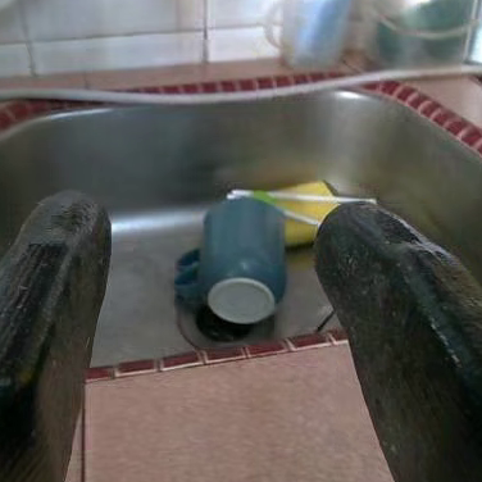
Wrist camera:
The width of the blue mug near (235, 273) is 7.8 cm.
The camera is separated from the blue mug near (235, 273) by 42.9 cm.
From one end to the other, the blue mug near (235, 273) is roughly 11.4 cm.
